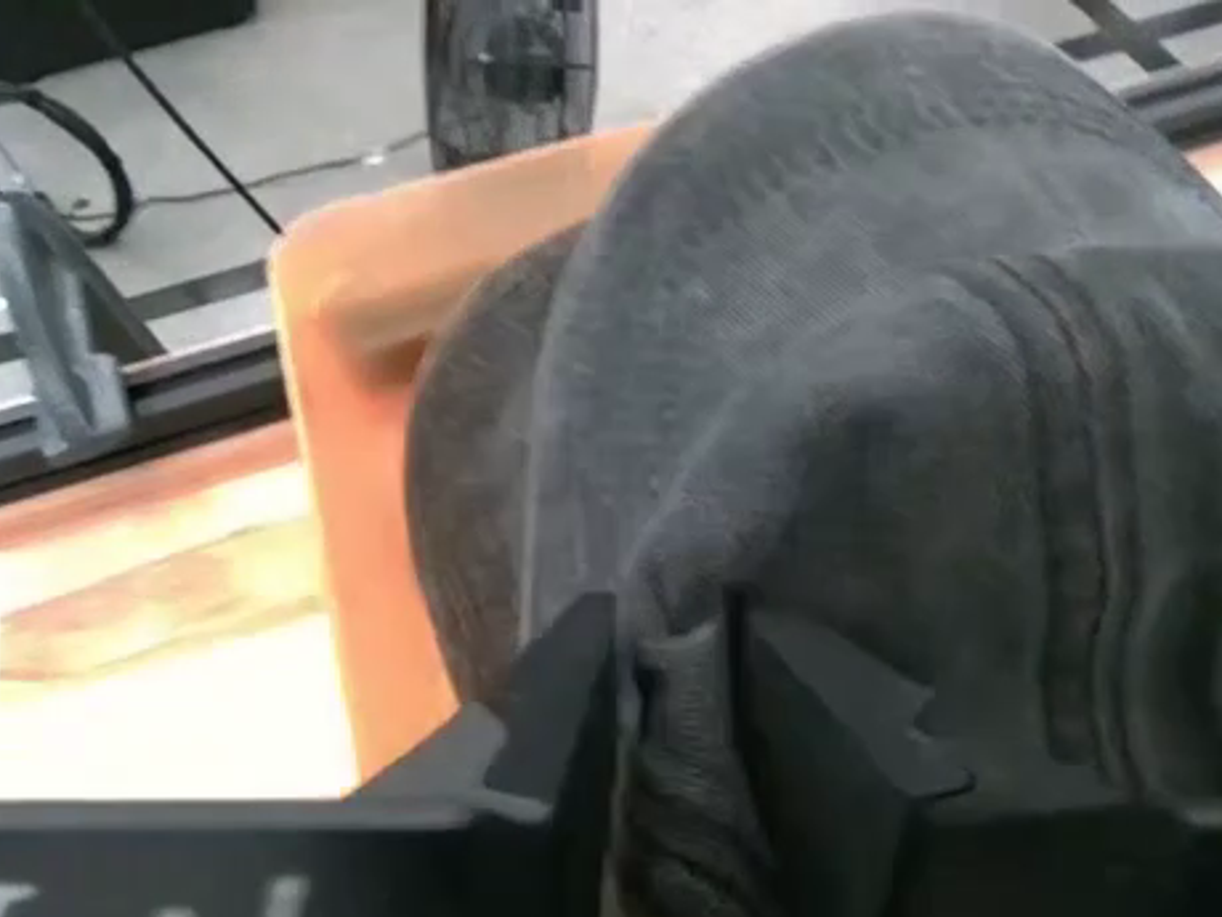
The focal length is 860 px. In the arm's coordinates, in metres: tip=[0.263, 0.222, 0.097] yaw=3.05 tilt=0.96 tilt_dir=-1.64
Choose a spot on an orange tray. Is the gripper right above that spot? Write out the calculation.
Orange tray: pixel (354, 346)
Where the gripper would land: (681, 636)
Gap right in the image ≈ -0.078 m
Gap up in the image ≈ 0.113 m
Image right, in the arm's axes = (cos(yaw), sin(yaw)) = (cos(3.05), sin(3.05)) = (-0.996, 0.091)
Image up, in the arm's axes = (-sin(yaw), cos(yaw)) = (-0.091, -0.996)
Move = gap right × image right + gap up × image up = -0.078 × (-0.996, 0.091) + 0.113 × (-0.091, -0.996) = (0.067, -0.120) m
Goal = tip + move = (0.263, 0.222) + (0.067, -0.120) = (0.330, 0.102) m
Length of the move = √(0.067² + (-0.120)²) = 0.137 m
Lined up (within 0.02 m)? 0.137 ≥ 0.02, so no
